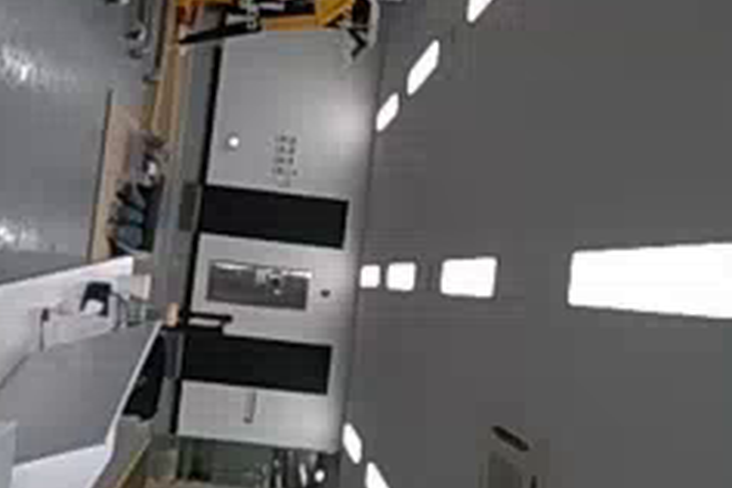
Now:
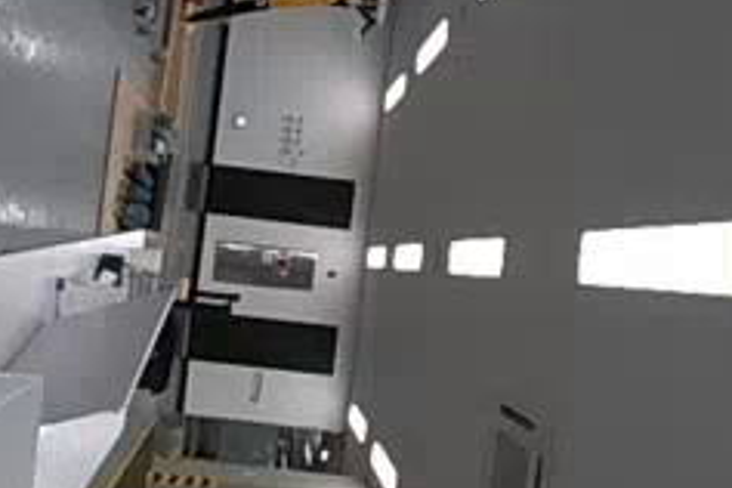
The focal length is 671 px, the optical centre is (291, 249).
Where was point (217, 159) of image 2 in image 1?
[210, 178]
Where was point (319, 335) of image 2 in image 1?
[313, 354]
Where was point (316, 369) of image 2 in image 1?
[310, 388]
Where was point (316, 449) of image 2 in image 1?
[311, 469]
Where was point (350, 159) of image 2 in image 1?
[343, 178]
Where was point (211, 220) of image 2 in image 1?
[204, 240]
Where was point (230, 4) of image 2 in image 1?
[222, 26]
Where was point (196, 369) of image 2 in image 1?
[189, 390]
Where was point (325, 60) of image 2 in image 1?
[318, 81]
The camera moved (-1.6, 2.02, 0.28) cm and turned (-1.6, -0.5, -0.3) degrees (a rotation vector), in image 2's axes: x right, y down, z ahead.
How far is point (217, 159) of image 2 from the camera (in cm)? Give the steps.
Match in image 1: (210, 178)
Lens distortion: small
With the camera's turn undone = (210, 178) rotated by (1.6, 0.5, 0.3) degrees = (216, 159)
Shift in x = 216 − 217 = -1 px, too small to triangulate
Depth ≈ 745.9 cm
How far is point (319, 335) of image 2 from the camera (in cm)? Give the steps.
Match in image 1: (313, 354)
Lens distortion: small
With the camera's turn undone = (313, 354) rotated by (1.6, 0.5, 0.3) degrees = (318, 335)
Shift in x = 318 − 319 = -1 px, too small to triangulate
Depth ≈ 794.1 cm
